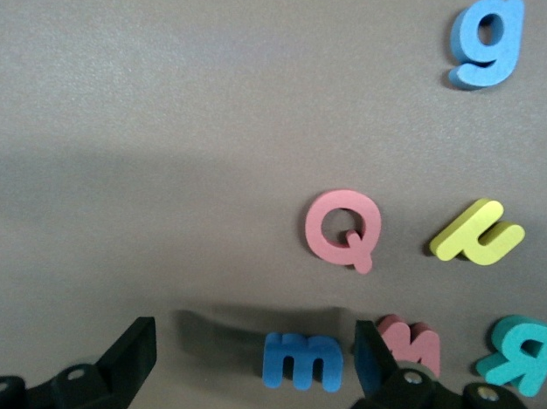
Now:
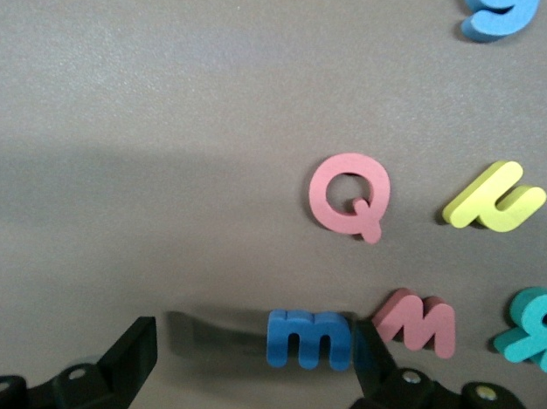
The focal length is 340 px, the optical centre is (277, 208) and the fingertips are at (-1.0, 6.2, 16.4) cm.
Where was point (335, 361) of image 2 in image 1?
[327, 383]
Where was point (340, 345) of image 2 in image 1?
[332, 368]
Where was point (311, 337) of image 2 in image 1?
[305, 360]
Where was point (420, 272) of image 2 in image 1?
[408, 300]
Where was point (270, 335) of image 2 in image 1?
[266, 356]
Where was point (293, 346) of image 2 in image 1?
[288, 368]
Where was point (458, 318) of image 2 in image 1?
[443, 344]
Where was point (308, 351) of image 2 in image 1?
[302, 374]
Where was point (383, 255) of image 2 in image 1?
[373, 283]
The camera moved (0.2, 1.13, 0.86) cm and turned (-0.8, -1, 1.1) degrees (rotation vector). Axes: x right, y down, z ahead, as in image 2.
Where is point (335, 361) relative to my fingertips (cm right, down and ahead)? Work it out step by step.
In image 1: (327, 383)
Lens distortion: small, but the point shifts too little to triangulate reliably
Depth by eye ≈ 14.7 cm
Right of the camera = (x - centre x) × depth / focal length = (335 - 277) × 14.7 / 340 = 2.5 cm
Down from the camera = (y - centre y) × depth / focal length = (361 - 208) × 14.7 / 340 = 6.6 cm
Offset = (right, down, depth) - fingertips = (2.5, 6.6, 14.7) - (-1.0, 6.2, 16.4) = (3.5, 0.4, -1.7) cm
Is that point where the fingertips would close? maybe
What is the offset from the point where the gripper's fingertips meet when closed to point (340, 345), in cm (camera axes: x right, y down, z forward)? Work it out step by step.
In image 1: (332, 368)
Lens distortion: small
Corrected for the turn = (332, 368) rotated by (0.8, 1, -1.1) degrees = (341, 362)
Shift in y = 362 - 345 = 17 px
Pixels from centre = 362 - 208 = 154 px
Depth = (focal length × move down - pixels from centre × move ahead) / shift = (340 × 1.13 - 154 × 0.86) / 17 = (384.2 - 132.44) / 17 = 251.76 / 17 = 14.8 cm
Right of the camera = (x - centre x) × depth / focal length = (340 - 277) × 14.8 / 340 = 2.7 cm
Down from the camera = (y - centre y) × depth / focal length = (345 - 208) × 14.8 / 340 = 6.0 cm
Offset = (right, down, depth) - fingertips = (2.7, 6.0, 14.8) - (-1.0, 6.2, 16.4) = (3.7, -0.2, -1.6) cm
Is that point where the fingertips would close? maybe
